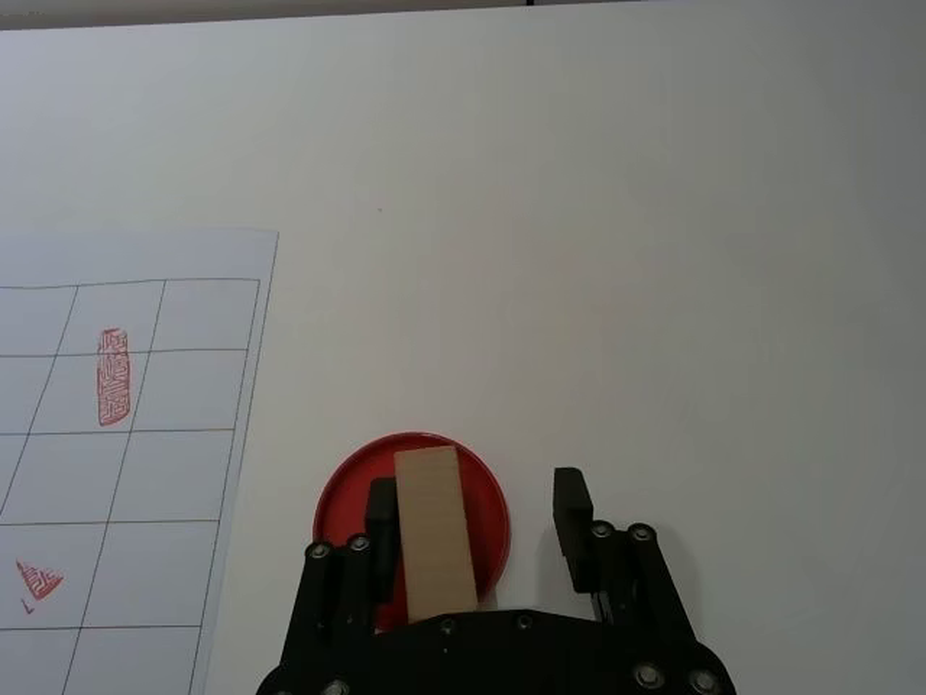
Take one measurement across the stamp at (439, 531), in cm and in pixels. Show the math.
Actual size: about 1.9 cm
Edge pixels: (401, 537), (466, 528)
Apparent size = sqrt((466 - 401)^2 + (537 - 528)^2) = 66 px
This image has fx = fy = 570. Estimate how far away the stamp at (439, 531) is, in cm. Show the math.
Depth = focal length * actual size / apparent size = 570 * 1.9 / 66 = 16.4 cm
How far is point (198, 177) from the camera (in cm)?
27.0
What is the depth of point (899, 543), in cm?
20.2
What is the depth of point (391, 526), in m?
0.167
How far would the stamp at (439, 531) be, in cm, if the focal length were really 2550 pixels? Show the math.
Depth = focal length * actual size / apparent size = 2550 * 1.9 / 66 = 73.4 cm
